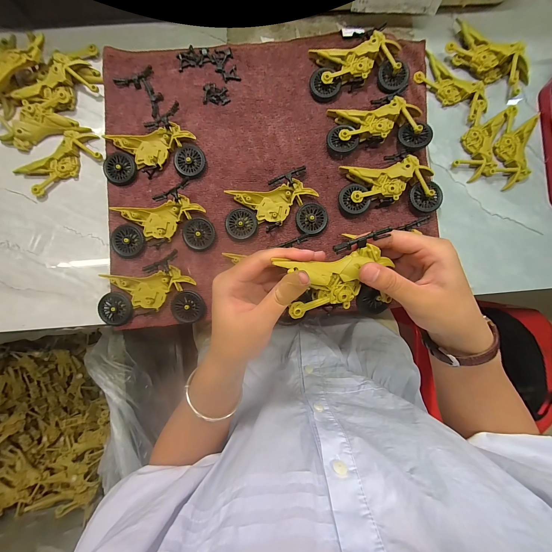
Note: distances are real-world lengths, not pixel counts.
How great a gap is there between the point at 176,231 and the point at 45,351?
0.548m

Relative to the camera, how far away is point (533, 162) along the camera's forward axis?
0.995 ft

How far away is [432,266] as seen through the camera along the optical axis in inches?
7.49

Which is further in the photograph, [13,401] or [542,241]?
[13,401]

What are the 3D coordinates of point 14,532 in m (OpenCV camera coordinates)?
(-0.507, 0.497, 0.469)

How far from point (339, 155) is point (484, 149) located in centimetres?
17.5

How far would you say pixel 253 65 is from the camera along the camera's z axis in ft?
0.983

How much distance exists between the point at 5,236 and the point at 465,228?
22.15 inches

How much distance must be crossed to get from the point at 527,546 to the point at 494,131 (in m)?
0.390

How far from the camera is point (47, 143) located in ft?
0.981

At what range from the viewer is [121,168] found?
11.20 inches

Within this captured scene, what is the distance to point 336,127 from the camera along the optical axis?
28.8 cm

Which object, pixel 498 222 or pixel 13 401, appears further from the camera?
pixel 13 401

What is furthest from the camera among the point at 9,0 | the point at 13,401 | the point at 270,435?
the point at 13,401

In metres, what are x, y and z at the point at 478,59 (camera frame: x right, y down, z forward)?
(0.244, -0.261, 0.291)

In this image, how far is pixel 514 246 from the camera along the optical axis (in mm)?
298

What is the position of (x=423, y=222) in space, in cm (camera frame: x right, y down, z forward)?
(16.9, -6.1, 27.7)

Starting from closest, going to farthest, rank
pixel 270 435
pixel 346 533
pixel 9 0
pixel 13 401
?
pixel 346 533, pixel 270 435, pixel 9 0, pixel 13 401

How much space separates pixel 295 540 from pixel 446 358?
0.182 meters

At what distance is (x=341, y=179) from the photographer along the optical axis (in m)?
0.295

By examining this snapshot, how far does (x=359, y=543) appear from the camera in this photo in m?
0.150

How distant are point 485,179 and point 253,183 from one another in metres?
0.291

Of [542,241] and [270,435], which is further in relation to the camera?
[542,241]
